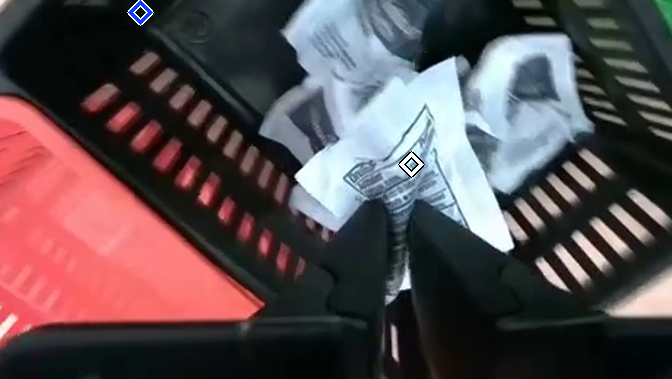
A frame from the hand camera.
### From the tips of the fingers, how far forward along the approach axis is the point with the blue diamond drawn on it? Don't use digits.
Three centimetres

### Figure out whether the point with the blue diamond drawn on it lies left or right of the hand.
Left

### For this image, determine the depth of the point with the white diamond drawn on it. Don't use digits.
Ten centimetres

